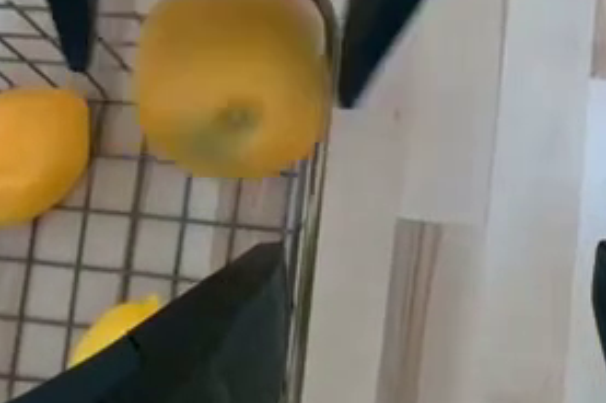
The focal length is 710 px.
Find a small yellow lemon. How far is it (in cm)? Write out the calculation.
Location: (14, 147)
Edge pixels: (9, 90), (9, 224)
Apparent size = 224 − 90 = 134 px
True size ≈ 6.1 cm
Depth = focal length × true size / apparent size = 710 × 6.1 / 134 = 32.3 cm
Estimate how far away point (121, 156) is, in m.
0.357
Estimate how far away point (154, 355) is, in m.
0.069
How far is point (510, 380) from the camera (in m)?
0.335
